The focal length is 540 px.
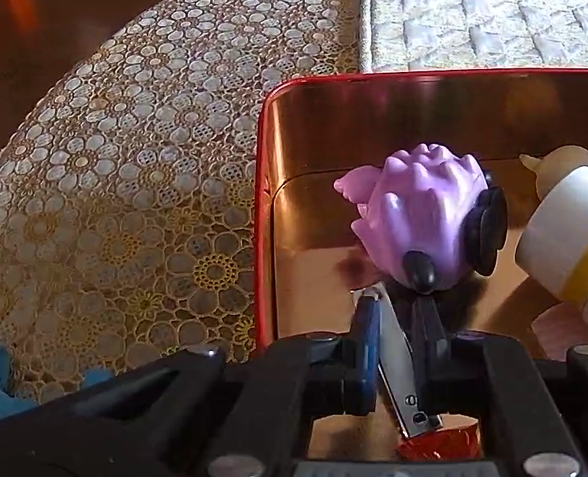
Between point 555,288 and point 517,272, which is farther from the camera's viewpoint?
point 517,272

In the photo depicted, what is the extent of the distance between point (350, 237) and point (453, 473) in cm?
16.6

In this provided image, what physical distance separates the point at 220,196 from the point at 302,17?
16.4cm

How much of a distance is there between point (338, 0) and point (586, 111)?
0.214m

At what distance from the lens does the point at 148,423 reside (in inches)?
2.80

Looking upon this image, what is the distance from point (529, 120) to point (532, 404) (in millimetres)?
169

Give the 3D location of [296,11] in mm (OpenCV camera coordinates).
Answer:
(-2, -156, 351)

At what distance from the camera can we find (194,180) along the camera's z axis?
0.260 meters

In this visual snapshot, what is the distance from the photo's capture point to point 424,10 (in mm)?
331

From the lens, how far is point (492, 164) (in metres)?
0.228

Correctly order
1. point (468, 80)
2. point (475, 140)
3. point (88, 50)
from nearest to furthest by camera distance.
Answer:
1. point (468, 80)
2. point (475, 140)
3. point (88, 50)

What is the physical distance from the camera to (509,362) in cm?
8.9

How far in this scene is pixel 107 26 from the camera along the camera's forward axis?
1282 millimetres

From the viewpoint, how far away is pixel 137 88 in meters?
0.310

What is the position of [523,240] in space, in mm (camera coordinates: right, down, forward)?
(74, 2, 166)

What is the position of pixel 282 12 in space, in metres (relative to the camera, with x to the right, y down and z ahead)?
(-0.012, -0.155, 0.351)

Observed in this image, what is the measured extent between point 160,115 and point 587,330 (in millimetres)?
239

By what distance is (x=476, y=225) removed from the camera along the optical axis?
168mm

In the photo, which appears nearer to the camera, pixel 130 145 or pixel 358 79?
pixel 358 79

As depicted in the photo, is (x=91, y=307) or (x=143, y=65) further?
(x=143, y=65)

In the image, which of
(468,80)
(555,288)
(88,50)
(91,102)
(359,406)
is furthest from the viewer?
(88,50)

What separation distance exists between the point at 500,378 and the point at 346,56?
0.875 ft

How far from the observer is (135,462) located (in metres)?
0.063
